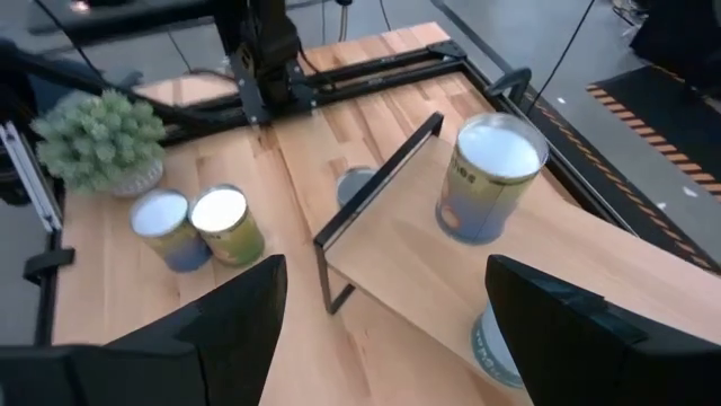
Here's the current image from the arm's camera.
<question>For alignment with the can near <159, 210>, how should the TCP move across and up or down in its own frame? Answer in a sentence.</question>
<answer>The sideways and vertical offset from the gripper's axis to the can near <159, 210> is 24.3 centimetres left and 10.0 centimetres down.</answer>
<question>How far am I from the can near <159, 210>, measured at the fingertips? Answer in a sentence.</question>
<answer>Right now, the can near <159, 210> is 39.8 centimetres from the gripper tips.</answer>
